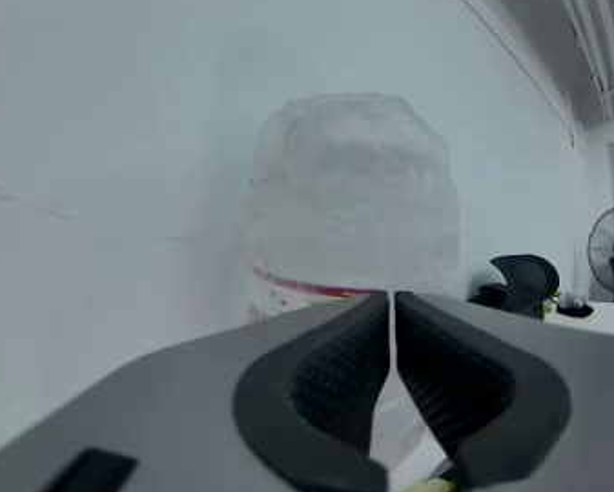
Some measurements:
Query: Point (554,141) — depth? No need to be exact.
Result: approximately 54 inches
Query: The bottle seen at (350,192) — depth? No need to be exact.
Result: approximately 9 inches
Query: Point (491,71) — depth? No need to be exact.
Result: approximately 32 inches
Query: Point (458,112) — depth? No need to be exact.
Result: approximately 27 inches
